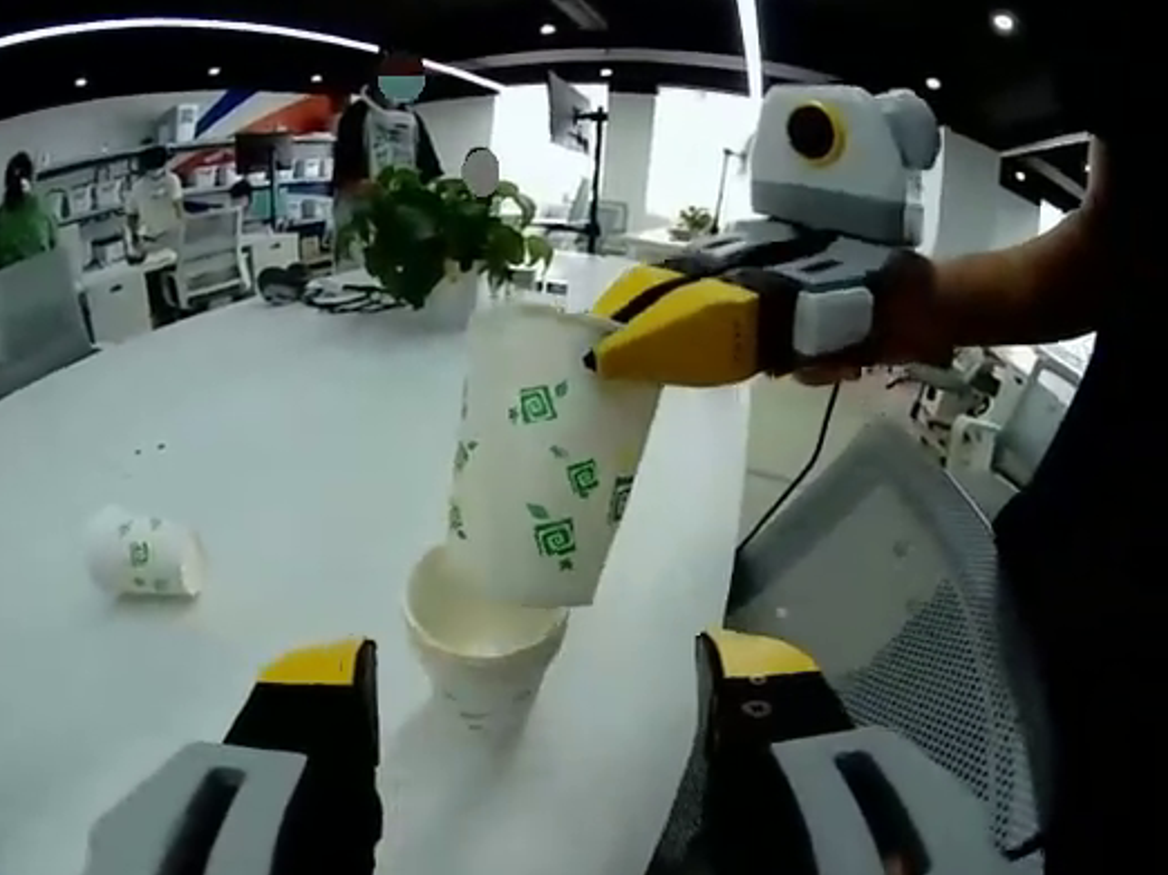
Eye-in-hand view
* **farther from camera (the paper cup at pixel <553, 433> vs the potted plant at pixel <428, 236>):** The potted plant.
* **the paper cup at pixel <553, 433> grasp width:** 5.4 cm.
